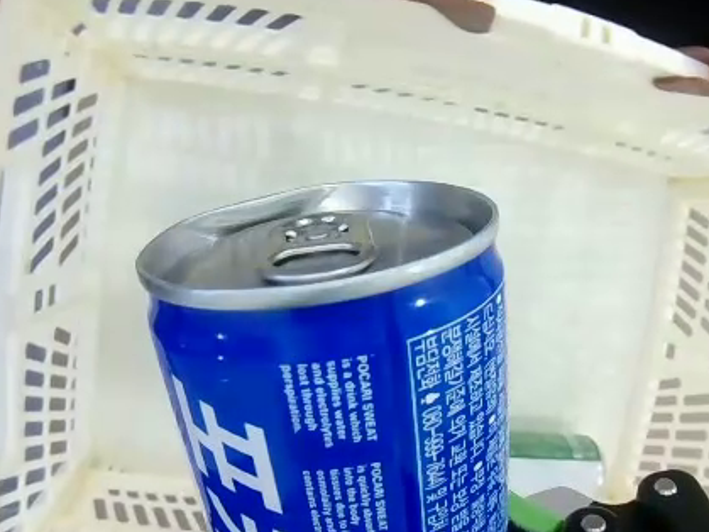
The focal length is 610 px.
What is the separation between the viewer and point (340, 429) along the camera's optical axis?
8.1 centimetres

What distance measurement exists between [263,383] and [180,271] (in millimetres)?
23

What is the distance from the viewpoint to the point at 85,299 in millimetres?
318

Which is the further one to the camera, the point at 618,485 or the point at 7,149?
the point at 618,485

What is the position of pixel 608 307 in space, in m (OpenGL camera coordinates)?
(0.172, -0.026, -0.392)

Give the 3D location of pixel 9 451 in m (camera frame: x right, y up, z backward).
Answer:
(-0.140, -0.073, -0.213)

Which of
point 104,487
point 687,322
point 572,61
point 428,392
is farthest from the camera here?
point 687,322

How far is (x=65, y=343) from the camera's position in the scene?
0.942 ft

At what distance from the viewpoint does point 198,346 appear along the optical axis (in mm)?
82

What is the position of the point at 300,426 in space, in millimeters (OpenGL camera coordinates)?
(-7, -21, -80)

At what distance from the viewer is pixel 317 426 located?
0.263 ft

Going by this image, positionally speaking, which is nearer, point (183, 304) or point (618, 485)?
point (183, 304)

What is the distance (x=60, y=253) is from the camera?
267mm

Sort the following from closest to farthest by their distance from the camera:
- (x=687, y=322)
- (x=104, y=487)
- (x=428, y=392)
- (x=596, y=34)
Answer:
1. (x=428, y=392)
2. (x=596, y=34)
3. (x=104, y=487)
4. (x=687, y=322)

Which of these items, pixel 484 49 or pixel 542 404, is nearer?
pixel 484 49

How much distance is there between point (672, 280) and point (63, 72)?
0.38 metres

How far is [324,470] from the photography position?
0.269 feet

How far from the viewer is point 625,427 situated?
0.40 meters

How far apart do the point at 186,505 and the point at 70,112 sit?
0.729 ft

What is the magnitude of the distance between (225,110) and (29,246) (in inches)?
6.19

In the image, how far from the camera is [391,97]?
1.037ft

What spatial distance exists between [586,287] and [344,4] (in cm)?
27.8

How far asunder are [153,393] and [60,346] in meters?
0.09
